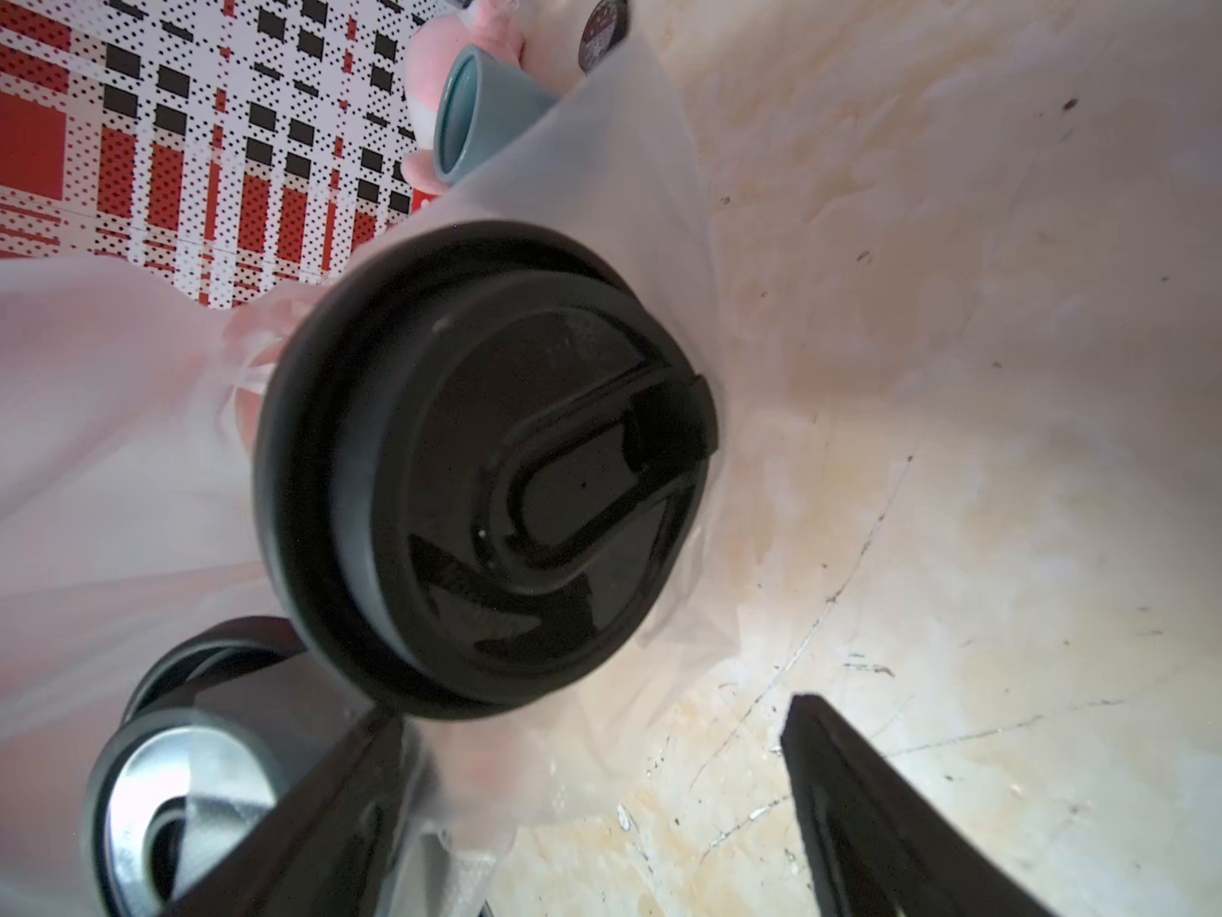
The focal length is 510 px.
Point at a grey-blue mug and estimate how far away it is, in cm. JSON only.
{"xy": [479, 120], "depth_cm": 30.4}
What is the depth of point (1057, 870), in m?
0.136
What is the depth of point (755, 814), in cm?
20.8
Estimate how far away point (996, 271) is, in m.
0.157
